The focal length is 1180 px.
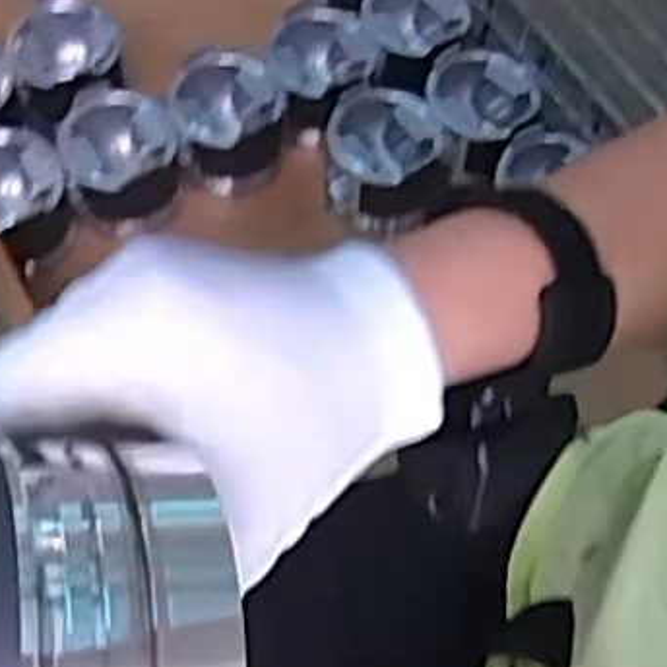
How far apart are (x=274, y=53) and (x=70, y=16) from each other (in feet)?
0.623

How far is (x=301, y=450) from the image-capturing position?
11.65 inches

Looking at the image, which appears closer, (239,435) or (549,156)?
(239,435)

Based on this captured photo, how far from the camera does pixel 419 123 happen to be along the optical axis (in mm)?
1011

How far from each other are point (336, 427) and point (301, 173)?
2.441 feet

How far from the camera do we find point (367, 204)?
3.223ft

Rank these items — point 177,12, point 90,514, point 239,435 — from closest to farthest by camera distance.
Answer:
point 90,514
point 239,435
point 177,12

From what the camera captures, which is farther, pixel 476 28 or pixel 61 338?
pixel 476 28

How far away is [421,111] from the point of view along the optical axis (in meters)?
1.015

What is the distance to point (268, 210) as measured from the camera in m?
1.027

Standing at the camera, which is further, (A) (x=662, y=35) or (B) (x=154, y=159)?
(B) (x=154, y=159)

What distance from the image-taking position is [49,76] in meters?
0.995

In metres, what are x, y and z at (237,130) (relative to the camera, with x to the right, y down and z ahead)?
(-0.084, -0.178, 1.029)

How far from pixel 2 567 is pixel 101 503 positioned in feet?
0.083

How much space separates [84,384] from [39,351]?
0.043 ft

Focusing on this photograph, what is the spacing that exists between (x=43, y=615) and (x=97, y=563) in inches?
0.61

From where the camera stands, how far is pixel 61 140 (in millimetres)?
975

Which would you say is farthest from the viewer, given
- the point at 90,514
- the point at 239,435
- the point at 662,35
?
the point at 662,35

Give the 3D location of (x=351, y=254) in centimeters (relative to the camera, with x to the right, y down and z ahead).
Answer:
(0.5, -2.2, 32.8)

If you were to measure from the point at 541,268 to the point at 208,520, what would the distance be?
0.136 m

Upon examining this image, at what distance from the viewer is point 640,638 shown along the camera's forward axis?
0.312m

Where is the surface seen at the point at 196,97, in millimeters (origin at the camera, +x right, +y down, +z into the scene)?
(-120, -207, 1030)

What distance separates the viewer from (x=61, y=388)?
0.910ft
